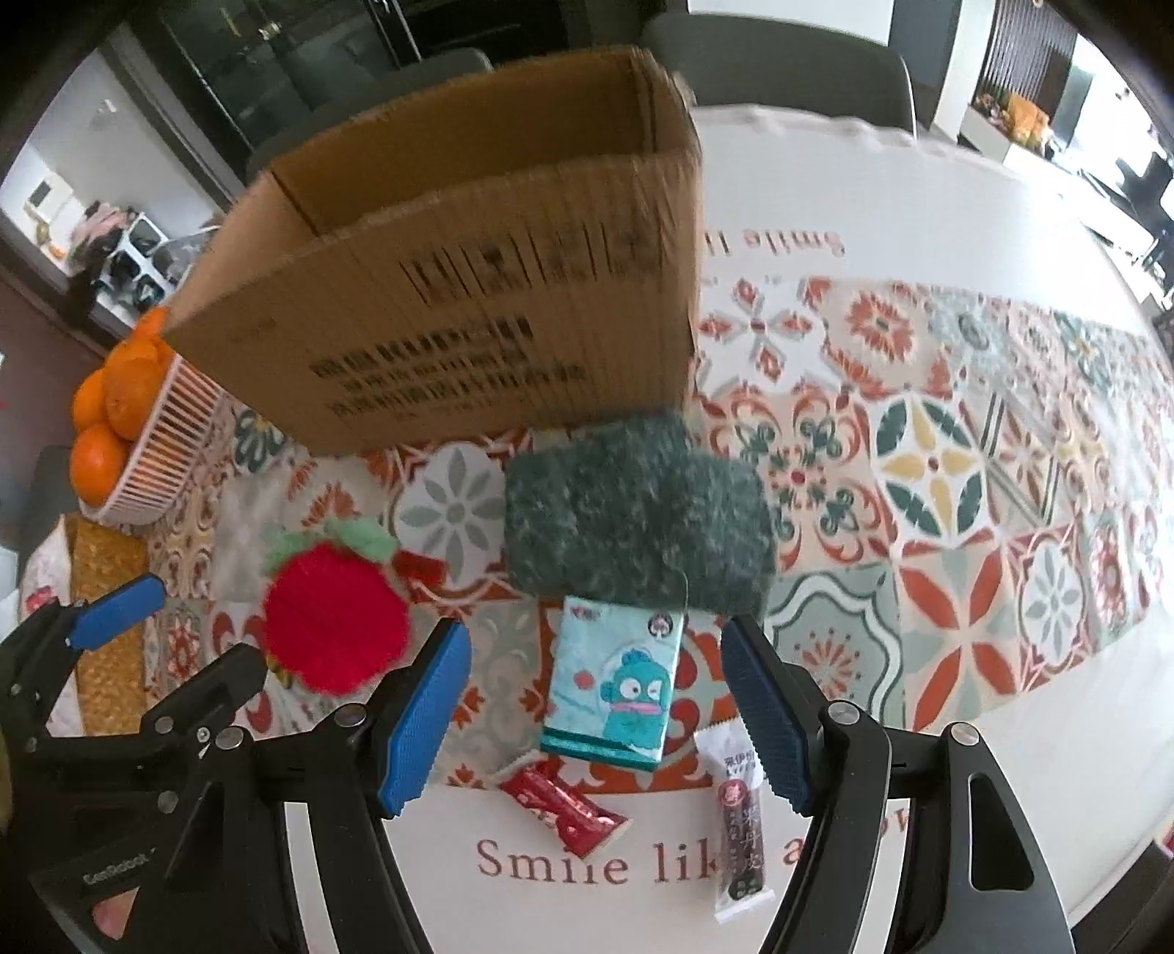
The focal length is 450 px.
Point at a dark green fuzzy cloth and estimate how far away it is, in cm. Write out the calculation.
Location: (639, 522)
Edges: (504, 497), (774, 521)
Span in pixels = √((774 - 504)² + (521 - 497)²) = 271 px
Physical span ≈ 12.5 cm
Distance from the camera = focal length × physical span / span in pixels = 450 × 12.5 / 271 = 20.8 cm
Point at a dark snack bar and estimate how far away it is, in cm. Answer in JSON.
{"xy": [738, 837], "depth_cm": 15.9}
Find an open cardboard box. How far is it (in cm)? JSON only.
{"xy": [470, 294], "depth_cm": 13.4}
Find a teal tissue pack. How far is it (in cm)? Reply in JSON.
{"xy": [617, 683], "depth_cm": 17.7}
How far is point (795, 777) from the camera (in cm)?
6.5
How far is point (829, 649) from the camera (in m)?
0.192
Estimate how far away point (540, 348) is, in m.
0.167
